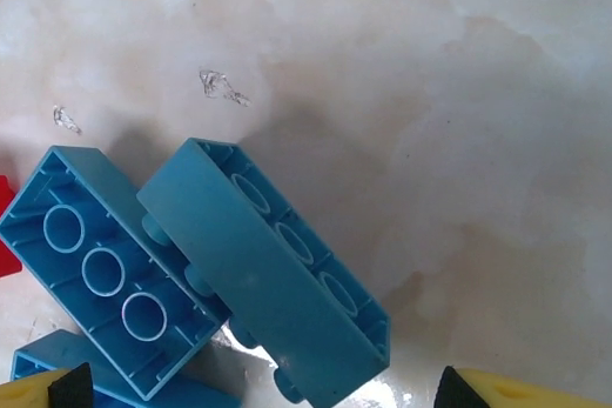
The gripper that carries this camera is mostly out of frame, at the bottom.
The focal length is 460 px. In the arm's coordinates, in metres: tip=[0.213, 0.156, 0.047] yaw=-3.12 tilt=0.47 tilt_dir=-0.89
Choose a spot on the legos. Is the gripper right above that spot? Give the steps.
Legos: at (260, 272)
Where the gripper would land: (272, 378)
Gap right in the image ~ -0.002 m
Gap up in the image ~ 0.024 m
Image right, in the arm's axes = (cos(yaw), sin(yaw)) = (cos(-3.12), sin(-3.12)) = (-1.000, -0.022)
Image up, in the arm's axes = (-sin(yaw), cos(yaw)) = (0.022, -1.000)
Move = gap right * image right + gap up * image up = -0.002 * (-1.000, -0.022) + 0.024 * (0.022, -1.000) = (0.003, -0.024) m
New position = tip + move = (0.213, 0.156) + (0.003, -0.024) = (0.216, 0.132) m
Distance to move = sqrt(0.003**2 + (-0.024)**2) = 0.024 m
Lined up (within 0.02 m)? 0.024 >= 0.02, so no
